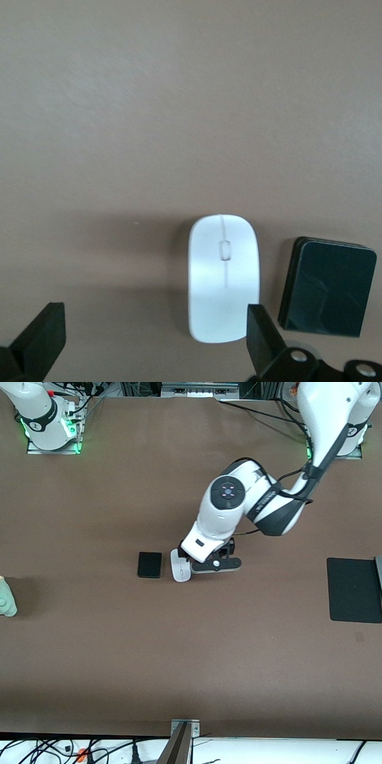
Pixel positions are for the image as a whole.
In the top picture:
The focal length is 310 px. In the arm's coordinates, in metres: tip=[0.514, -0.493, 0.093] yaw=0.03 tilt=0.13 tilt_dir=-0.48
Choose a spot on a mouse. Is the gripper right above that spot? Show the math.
Mouse: pixel (223, 275)
Going straight down, the gripper lands at: (150, 250)
Error right in the picture ≈ 0.058 m
Error up in the picture ≈ -0.019 m
Picture right, in the arm's axes = (cos(yaw), sin(yaw)) = (cos(0.03), sin(0.03)) = (1.000, 0.030)
Picture up, in the arm's axes = (-sin(yaw), cos(yaw)) = (-0.030, 1.000)
Move = error right × picture right + error up × picture up = 0.058 × (1.000, 0.030) + (-0.019) × (-0.030, 1.000) = (0.059, -0.017) m
New position = tip + move = (0.514, -0.493) + (0.059, -0.017) = (0.573, -0.510) m
Length of the move = √(0.059² + (-0.017)²) = 0.061 m
Lined up (within 0.02 m)? 0.061 ≥ 0.02, so no
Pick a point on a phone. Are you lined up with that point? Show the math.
Phone: pixel (328, 286)
Going straight down, the gripper lands at: (150, 250)
Error right in the picture ≈ 0.158 m
Error up in the picture ≈ -0.040 m
Picture right, in the arm's axes = (cos(yaw), sin(yaw)) = (cos(0.03), sin(0.03)) = (1.000, 0.030)
Picture up, in the arm's axes = (-sin(yaw), cos(yaw)) = (-0.030, 1.000)
Move = error right × picture right + error up × picture up = 0.158 × (1.000, 0.030) + (-0.040) × (-0.030, 1.000) = (0.159, -0.035) m
New position = tip + move = (0.514, -0.493) + (0.159, -0.035) = (0.673, -0.528) m
Length of the move = √(0.159² + (-0.035)²) = 0.163 m
Lined up (within 0.02 m)? 0.163 ≥ 0.02, so no
